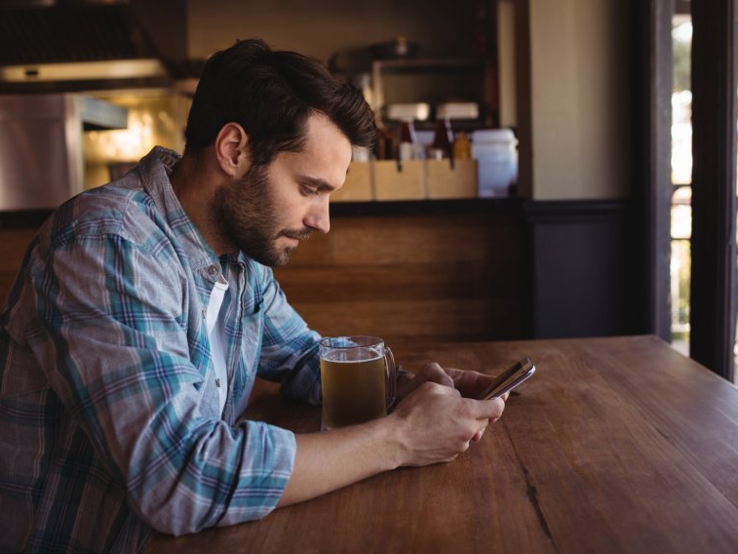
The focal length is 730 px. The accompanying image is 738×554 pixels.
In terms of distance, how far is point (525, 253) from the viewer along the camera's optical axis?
2.67 metres

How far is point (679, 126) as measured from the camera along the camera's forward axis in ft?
7.56

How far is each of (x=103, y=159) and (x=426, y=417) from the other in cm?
498

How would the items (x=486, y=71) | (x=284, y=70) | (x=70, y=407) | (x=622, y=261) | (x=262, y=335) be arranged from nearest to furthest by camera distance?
(x=70, y=407)
(x=284, y=70)
(x=262, y=335)
(x=622, y=261)
(x=486, y=71)

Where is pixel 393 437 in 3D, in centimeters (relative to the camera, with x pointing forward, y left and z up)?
(91, -3, -20)

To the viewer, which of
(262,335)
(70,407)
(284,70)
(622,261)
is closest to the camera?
(70,407)

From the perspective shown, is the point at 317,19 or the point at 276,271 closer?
the point at 276,271

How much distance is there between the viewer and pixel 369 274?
107 inches

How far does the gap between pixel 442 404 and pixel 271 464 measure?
0.25 meters

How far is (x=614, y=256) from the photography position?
2.63 metres

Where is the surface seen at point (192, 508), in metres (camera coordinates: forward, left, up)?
(0.77, 0.19, -0.24)

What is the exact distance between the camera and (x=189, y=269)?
1.04m

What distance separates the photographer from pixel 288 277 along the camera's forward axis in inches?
107

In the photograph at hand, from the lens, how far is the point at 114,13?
5.27 m

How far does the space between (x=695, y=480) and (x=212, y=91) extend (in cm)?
89

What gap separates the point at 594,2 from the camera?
8.45ft

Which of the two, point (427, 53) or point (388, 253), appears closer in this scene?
point (388, 253)

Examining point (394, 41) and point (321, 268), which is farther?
point (394, 41)

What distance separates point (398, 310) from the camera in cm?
274

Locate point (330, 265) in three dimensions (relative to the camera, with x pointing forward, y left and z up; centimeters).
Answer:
(272, 15, 4)

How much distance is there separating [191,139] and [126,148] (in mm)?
4785

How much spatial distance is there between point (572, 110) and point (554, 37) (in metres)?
0.27

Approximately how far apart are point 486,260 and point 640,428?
1.75 metres
